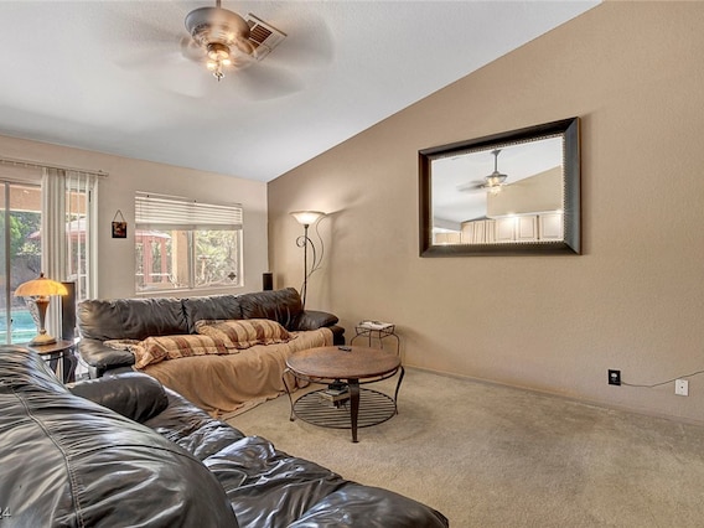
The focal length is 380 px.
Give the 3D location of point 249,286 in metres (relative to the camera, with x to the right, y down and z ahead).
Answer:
(-1.40, 0.31, 5.07)

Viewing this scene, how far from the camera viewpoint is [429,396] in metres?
3.25

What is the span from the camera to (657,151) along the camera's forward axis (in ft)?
9.28

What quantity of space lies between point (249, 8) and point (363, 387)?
309 cm

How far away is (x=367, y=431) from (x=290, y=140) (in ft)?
10.2

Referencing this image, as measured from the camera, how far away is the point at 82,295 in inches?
138

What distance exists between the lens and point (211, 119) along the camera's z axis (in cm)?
348

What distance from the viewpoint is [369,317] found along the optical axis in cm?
431

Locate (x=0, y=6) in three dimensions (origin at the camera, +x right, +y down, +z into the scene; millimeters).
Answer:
(-1903, -1391, 1960)

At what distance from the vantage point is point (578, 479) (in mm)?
2028

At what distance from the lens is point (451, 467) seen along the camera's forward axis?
2.14 metres

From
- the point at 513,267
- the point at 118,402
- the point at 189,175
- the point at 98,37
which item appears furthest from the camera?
the point at 189,175

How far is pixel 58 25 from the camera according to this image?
2142mm

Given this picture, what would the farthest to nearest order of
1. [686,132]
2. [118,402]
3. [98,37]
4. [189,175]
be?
[189,175], [686,132], [98,37], [118,402]

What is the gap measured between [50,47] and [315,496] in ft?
9.68

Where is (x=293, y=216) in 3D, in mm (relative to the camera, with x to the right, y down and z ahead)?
(-763, -612, 4805)

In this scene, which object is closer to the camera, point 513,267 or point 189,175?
point 513,267

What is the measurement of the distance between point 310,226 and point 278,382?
7.20 feet

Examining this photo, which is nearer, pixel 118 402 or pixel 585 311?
pixel 118 402

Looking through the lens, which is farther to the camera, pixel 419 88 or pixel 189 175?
pixel 189 175

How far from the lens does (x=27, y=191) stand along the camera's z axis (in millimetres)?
3226

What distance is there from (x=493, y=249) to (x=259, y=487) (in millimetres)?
2940

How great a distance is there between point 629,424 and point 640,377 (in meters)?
0.39
